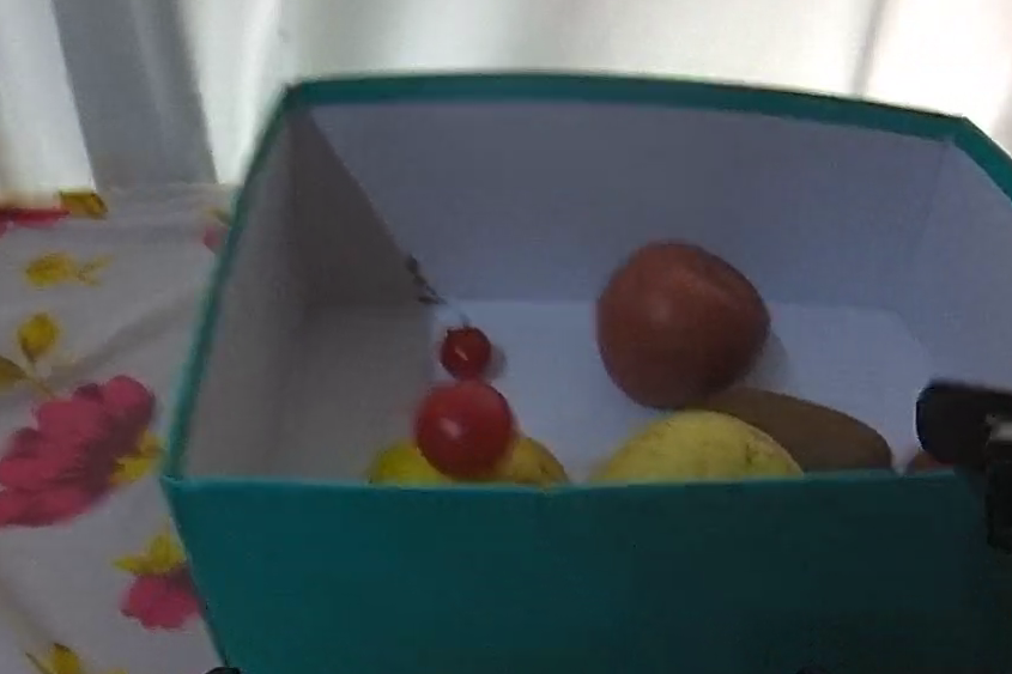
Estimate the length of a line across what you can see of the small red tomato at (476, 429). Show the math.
Actual size ≈ 2.5 cm
Edge pixels: (414, 429), (513, 429)
Size in the image = 513 − 414 = 99 px
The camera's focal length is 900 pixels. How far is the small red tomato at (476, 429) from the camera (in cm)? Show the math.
Depth = focal length × actual size / size in the image = 900 × 2.5 / 99 = 22.7 cm
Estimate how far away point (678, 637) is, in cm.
22.2
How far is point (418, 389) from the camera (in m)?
0.349
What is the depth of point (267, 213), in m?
0.288
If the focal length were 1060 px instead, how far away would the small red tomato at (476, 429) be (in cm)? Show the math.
Depth = focal length × actual size / size in the image = 1060 × 2.5 / 99 = 26.8 cm
